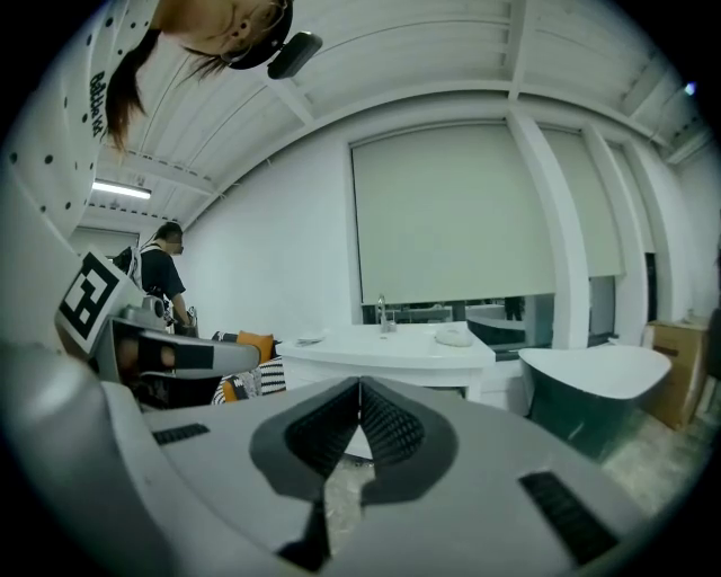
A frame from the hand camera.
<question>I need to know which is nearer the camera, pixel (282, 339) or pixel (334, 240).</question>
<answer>pixel (334, 240)</answer>
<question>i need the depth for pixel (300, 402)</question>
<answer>roughly 0.07 m</answer>
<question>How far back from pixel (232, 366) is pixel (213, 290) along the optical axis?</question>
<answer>roughly 1.84 m</answer>
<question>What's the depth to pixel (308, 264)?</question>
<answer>roughly 1.36 m</answer>
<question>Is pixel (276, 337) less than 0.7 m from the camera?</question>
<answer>no</answer>
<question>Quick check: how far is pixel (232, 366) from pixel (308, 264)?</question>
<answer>roughly 1.32 m</answer>
